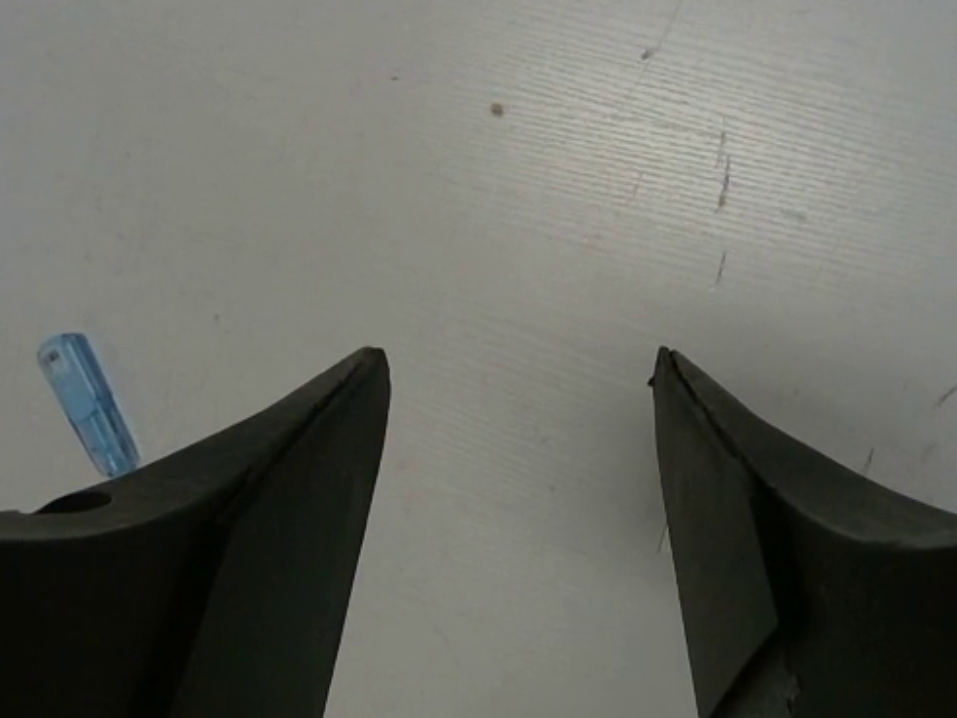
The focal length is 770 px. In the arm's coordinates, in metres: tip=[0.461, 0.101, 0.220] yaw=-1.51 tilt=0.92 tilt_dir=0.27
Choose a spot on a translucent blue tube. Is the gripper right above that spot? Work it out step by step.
Translucent blue tube: at (69, 359)
Spot straight below the gripper: (654, 320)
Gap right in the image: about -0.318 m
Gap up in the image: about -0.029 m
Image right, in the arm's axes = (cos(yaw), sin(yaw)) = (cos(-1.51), sin(-1.51)) = (0.061, -0.998)
Image up, in the arm's axes = (-sin(yaw), cos(yaw)) = (0.998, 0.061)
Move = gap right * image right + gap up * image up = -0.318 * (0.061, -0.998) + (-0.029) * (0.998, 0.061) = (-0.048, 0.316) m
Goal = tip + move = (0.461, 0.101) + (-0.048, 0.316) = (0.413, 0.417) m
Length of the move = sqrt((-0.048)^2 + 0.316^2) = 0.320 m
Lined up (within 0.02 m)? 0.320 >= 0.02, so no
